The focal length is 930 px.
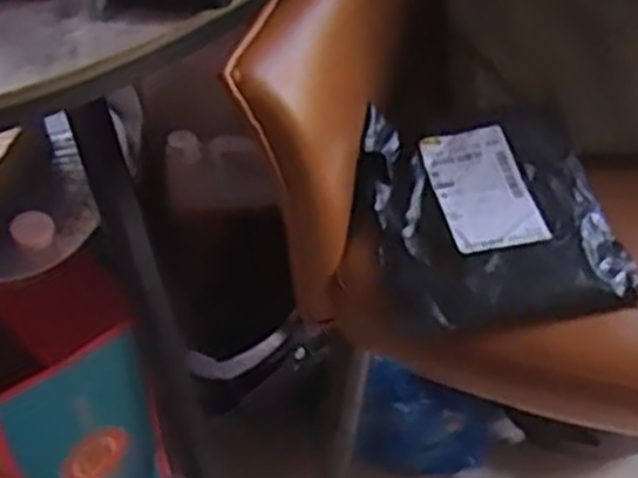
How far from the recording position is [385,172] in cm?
77.8

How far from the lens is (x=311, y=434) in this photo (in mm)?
1036

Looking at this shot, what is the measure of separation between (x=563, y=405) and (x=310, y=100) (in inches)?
11.67

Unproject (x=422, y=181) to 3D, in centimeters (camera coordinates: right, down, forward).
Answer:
(8.5, -4.8, 76.5)

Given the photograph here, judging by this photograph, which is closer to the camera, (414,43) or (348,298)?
(348,298)

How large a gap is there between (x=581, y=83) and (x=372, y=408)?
0.439 metres

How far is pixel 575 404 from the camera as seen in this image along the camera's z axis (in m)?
0.705

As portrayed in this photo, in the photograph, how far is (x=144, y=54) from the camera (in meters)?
0.499

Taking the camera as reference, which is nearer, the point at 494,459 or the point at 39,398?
the point at 39,398

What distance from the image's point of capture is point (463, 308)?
694 millimetres

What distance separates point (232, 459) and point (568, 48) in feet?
1.847

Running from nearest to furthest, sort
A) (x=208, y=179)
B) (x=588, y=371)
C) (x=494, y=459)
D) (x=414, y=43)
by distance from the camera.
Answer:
(x=588, y=371) < (x=414, y=43) < (x=494, y=459) < (x=208, y=179)

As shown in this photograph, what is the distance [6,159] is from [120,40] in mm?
353

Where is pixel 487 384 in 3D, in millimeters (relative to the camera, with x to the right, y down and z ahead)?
(127, 109, 719)

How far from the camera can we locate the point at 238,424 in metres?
1.043

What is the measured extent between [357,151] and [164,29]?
296mm

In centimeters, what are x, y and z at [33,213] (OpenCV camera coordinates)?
(-24.0, -2.2, 79.1)

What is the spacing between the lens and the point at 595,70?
2.703 ft

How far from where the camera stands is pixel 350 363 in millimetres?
957

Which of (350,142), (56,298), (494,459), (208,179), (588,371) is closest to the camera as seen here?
(588,371)

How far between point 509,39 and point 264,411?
48.6cm

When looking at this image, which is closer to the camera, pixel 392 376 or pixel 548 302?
pixel 548 302

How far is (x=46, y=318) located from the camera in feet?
3.248
